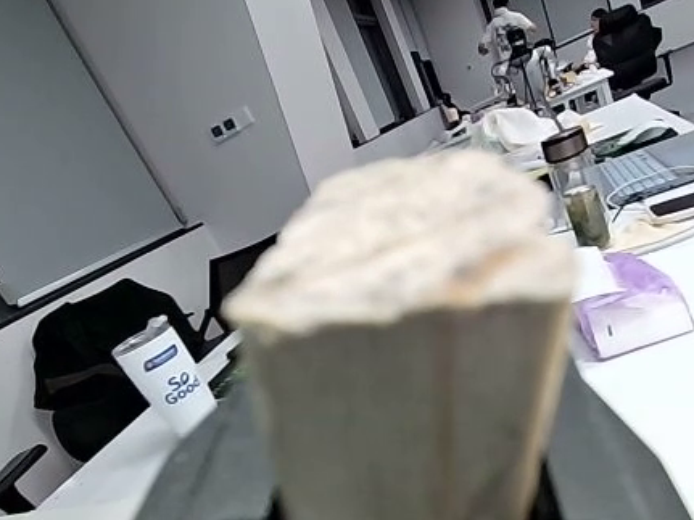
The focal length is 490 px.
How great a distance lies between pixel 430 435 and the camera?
53 millimetres

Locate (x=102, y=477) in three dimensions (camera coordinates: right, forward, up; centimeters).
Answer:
(-36.7, 76.0, -32.9)

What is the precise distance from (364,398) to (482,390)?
1.3 cm

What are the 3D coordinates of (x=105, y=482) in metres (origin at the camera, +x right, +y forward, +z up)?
(-0.350, 0.734, -0.326)

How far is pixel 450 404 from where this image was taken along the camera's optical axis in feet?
0.169

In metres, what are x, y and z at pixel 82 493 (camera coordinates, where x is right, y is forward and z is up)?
(-0.381, 0.733, -0.341)

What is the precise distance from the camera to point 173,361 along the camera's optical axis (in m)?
0.731

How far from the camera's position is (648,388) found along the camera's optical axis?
395mm

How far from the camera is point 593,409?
6.1 centimetres

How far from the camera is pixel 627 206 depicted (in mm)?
786

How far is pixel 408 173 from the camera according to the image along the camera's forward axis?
0.063 metres

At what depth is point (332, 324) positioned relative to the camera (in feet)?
0.161

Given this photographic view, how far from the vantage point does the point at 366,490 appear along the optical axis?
0.186 feet

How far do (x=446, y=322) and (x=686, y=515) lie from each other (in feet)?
0.120
